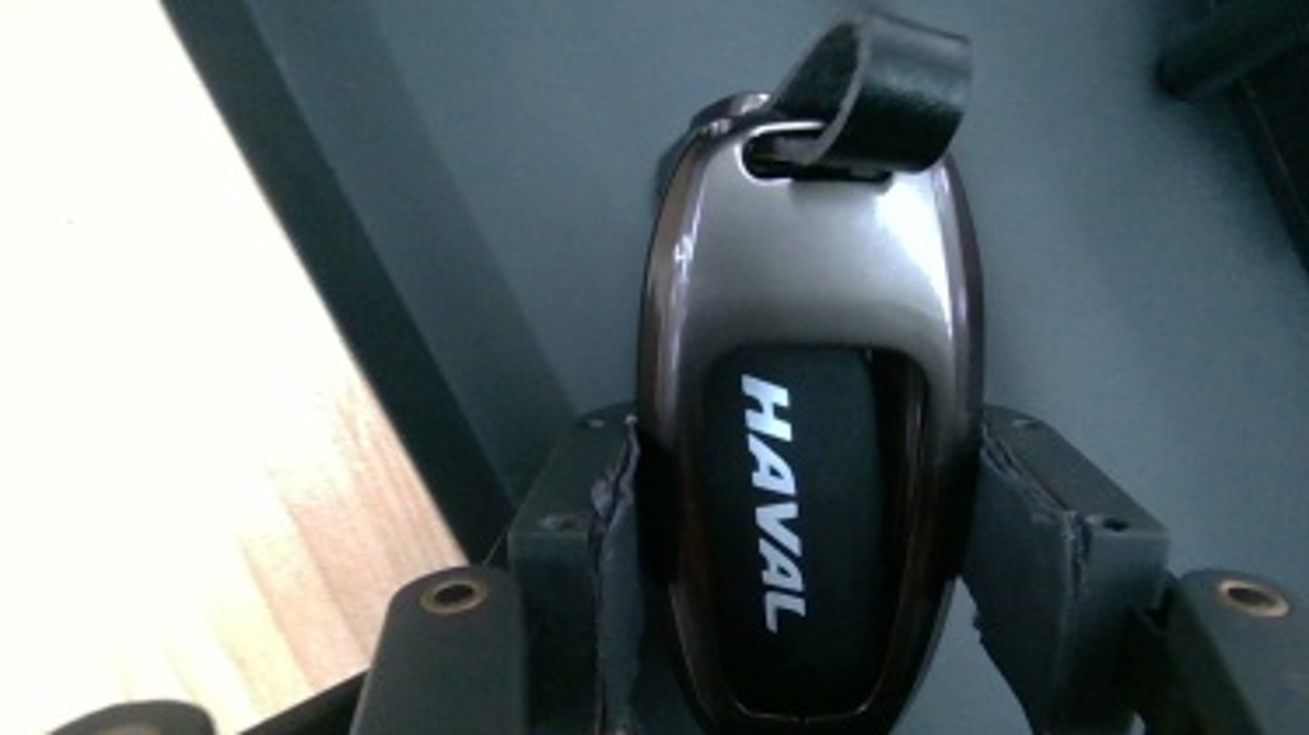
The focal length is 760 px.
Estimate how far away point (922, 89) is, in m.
0.061
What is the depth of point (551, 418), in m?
0.132
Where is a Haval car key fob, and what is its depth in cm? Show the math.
Position in the image: (813, 281)
Edge pixels: (642, 390), (978, 390)
Size in the image = 978 - 642 = 336 px
Actual size ≈ 3.5 cm
Distance = focal length · actual size / size in the image = 760 · 3.5 / 336 = 7.9 cm
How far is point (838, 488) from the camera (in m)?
0.081
